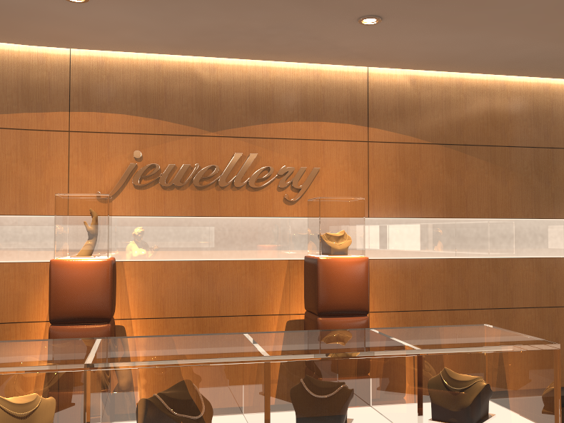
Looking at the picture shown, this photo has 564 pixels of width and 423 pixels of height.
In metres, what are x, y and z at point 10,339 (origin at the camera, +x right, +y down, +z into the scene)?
(-2.31, 1.09, 5.43)

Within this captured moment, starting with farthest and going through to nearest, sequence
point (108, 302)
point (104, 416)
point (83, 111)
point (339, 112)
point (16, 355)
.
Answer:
point (339, 112)
point (83, 111)
point (108, 302)
point (16, 355)
point (104, 416)

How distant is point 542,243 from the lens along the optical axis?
6.55m

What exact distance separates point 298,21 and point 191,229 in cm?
212

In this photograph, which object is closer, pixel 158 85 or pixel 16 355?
pixel 16 355

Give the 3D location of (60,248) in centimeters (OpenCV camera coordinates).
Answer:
(-168, 28, 483)

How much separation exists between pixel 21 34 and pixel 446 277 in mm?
4451

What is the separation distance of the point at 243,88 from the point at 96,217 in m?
1.92

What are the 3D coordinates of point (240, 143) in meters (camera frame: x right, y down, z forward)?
(-0.38, -0.64, 5.93)

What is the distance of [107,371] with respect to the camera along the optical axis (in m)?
2.27

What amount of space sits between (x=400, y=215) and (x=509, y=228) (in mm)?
1198

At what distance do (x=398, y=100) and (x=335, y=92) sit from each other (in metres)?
0.65

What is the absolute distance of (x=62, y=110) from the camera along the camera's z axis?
561 centimetres

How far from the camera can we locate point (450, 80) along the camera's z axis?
6.40 meters

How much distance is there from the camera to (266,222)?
235 inches

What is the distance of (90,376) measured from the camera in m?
2.26

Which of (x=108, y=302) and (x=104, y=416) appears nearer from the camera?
(x=104, y=416)

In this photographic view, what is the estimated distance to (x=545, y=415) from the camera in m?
2.62

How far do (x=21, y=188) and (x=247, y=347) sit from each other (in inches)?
145

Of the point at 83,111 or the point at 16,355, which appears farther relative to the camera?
the point at 83,111

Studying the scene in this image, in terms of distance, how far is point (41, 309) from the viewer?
18.1 ft

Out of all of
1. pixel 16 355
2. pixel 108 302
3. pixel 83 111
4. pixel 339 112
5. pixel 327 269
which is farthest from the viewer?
pixel 339 112

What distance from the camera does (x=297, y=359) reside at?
241 cm
